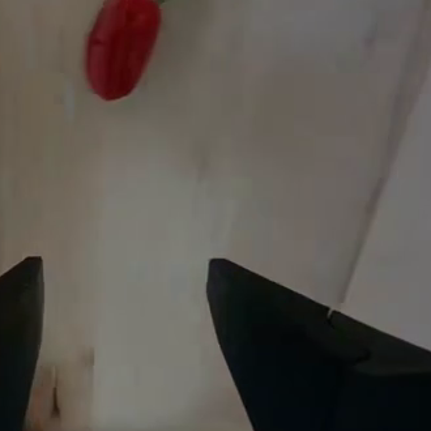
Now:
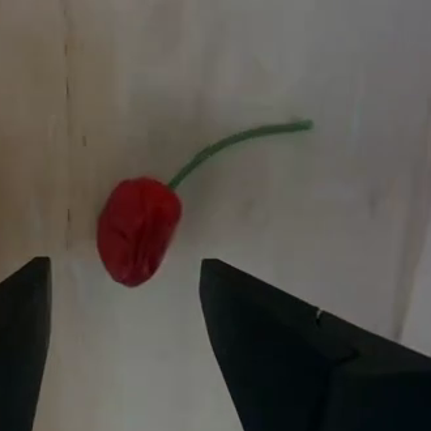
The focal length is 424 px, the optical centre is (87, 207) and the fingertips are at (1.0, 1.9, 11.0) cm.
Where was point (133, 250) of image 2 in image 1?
[109, 52]
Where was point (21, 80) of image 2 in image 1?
out of view
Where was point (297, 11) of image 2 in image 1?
out of view
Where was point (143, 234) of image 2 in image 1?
[118, 37]
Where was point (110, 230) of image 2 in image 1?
[93, 45]
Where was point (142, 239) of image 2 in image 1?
[118, 44]
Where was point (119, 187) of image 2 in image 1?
[105, 2]
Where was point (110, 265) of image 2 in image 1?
[91, 79]
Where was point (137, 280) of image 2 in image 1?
[114, 93]
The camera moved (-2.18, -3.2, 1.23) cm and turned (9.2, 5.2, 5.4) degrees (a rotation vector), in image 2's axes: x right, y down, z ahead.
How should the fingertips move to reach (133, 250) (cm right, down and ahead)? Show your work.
In image 1: (109, 52)
Lens distortion: small
With the camera's turn undone = (109, 52) rotated by (-9.2, -5.2, -5.4) degrees = (59, 126)
Disparity in y = 126 - 250 = -124 px
Pixels from centre = 126 - 207 = -81 px
Depth = (focal length * move down - pixels from centre * move ahead) / disparity = (424 * (-3.2) - (-81) * 1.23) / (-124) = (-1356.8 - (-99.63)) / (-124) = -1257.17 / (-124) = 10.1 cm
Right of the camera = (x - centre x) * depth / focal length = (133 - 87) * 10.1 / 424 = 1.1 cm
Down from the camera = (y - centre y) * depth / focal length = (250 - 207) * 10.1 / 424 = 1.0 cm
From the fingertips = (right, down, depth) - fingertips = (1.1, 1.0, 10.1) - (1.0, 1.9, 11.0) = (0.1, -0.9, -0.9) cm
Between the fingers? maybe
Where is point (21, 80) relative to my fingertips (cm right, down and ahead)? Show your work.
In image 1: out of view, so can't triangulate
Depth: about 11.1 cm
Right of the camera = (x - centre x) * depth / focal length = (21 - 87) * 11.1 / 424 = -1.7 cm
Down from the camera = (y - centre y) * depth / focal length = (80 - 207) * 11.1 / 424 = -3.3 cm
From the fingertips = (right, down, depth) - fingertips = (-1.7, -3.3, 11.1) - (1.0, 1.9, 11.0) = (-2.7, -5.2, 0.1) cm
Between the fingers? no
